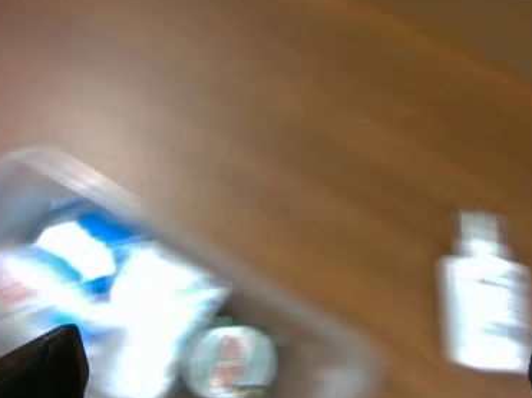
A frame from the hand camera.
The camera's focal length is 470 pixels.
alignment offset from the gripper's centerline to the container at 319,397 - 0.1 in to the left; 10.5 in down
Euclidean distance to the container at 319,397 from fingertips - 13.4 in
